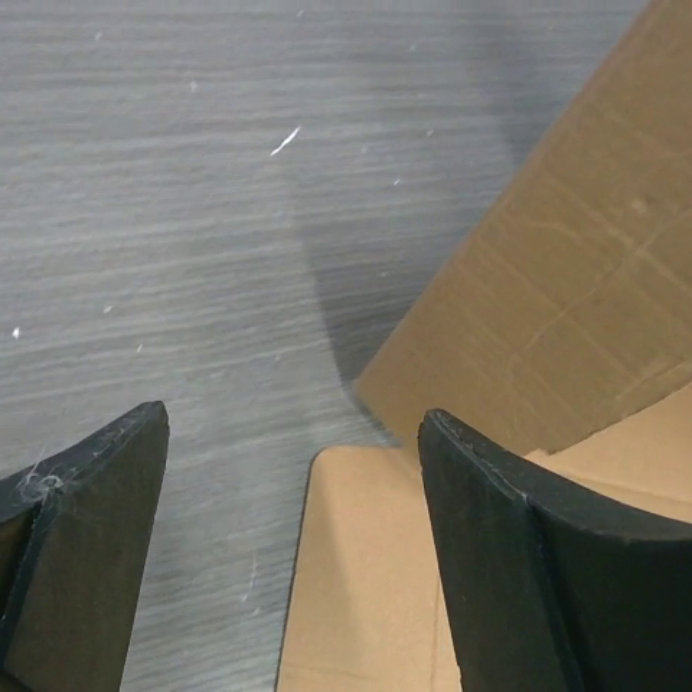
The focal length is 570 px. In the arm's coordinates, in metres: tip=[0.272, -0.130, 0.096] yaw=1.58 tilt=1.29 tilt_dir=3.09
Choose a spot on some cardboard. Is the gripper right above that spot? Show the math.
Cardboard: at (586, 332)
Where the gripper would land: (245, 472)
Gap right in the picture ≈ 0.071 m
Gap up in the picture ≈ 0.018 m
Picture right, in the arm's axes = (cos(yaw), sin(yaw)) = (cos(1.58), sin(1.58)) = (-0.009, 1.000)
Picture up, in the arm's axes = (-sin(yaw), cos(yaw)) = (-1.000, -0.009)
Move = gap right · picture right + gap up · picture up = 0.071 · (-0.009, 1.000) + 0.018 · (-1.000, -0.009) = (-0.019, 0.071) m
Goal = tip + move = (0.272, -0.130) + (-0.019, 0.071) = (0.253, -0.059) m
Distance to move = √((-0.019)² + 0.071²) = 0.073 m
Lined up (within 0.02 m)? 0.073 ≥ 0.02, so no
